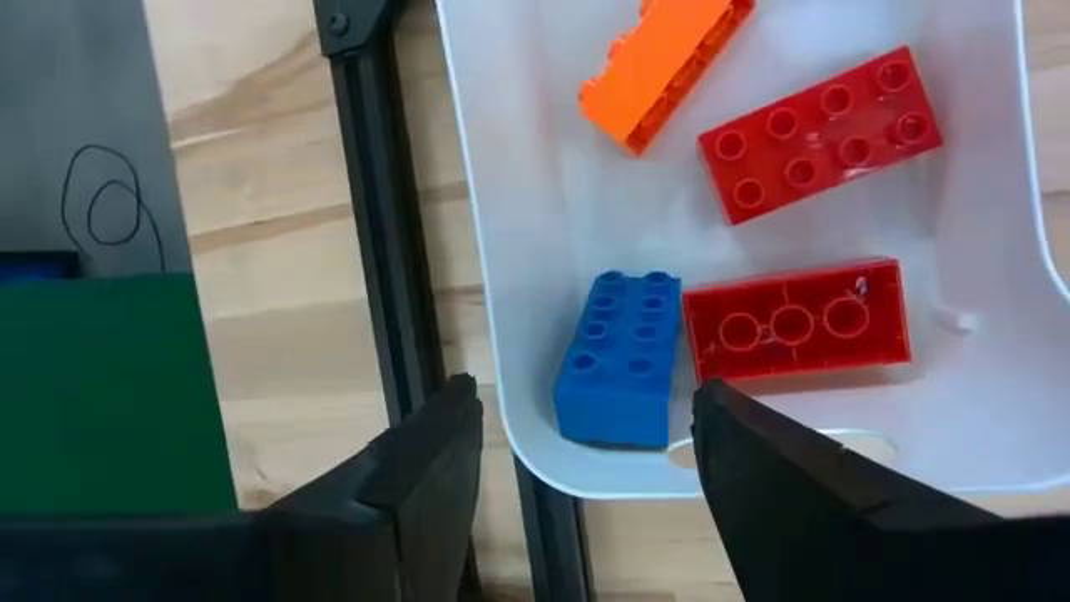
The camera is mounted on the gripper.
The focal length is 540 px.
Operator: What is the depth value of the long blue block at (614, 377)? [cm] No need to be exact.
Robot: 16
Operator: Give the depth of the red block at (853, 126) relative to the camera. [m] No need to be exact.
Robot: 0.17
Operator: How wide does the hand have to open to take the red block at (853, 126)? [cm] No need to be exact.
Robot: 3
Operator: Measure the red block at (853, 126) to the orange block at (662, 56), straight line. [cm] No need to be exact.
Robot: 6
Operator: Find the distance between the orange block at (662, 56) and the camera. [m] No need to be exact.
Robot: 0.17
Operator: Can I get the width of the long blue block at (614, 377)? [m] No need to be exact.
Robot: 0.03
